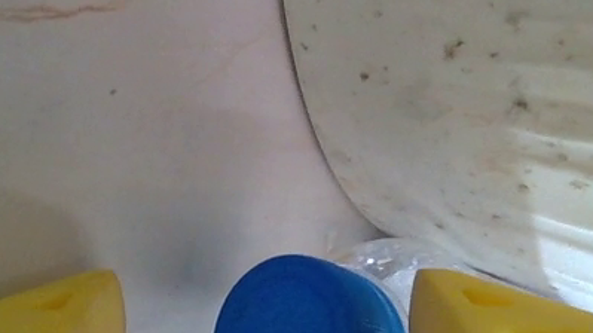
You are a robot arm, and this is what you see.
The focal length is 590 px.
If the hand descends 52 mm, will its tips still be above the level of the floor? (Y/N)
N
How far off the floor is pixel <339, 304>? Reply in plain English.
Its height is 34 mm.
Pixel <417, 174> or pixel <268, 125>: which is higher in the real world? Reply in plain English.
It's pixel <417, 174>.
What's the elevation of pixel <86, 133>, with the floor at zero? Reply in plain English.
Its height is 0 mm.
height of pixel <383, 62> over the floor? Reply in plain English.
Its height is 25 mm.
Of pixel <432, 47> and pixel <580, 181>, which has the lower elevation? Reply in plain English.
Pixel <432, 47> is lower.
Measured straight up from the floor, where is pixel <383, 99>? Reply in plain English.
Its height is 24 mm.
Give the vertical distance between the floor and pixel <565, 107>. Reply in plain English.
It's 57 mm up.
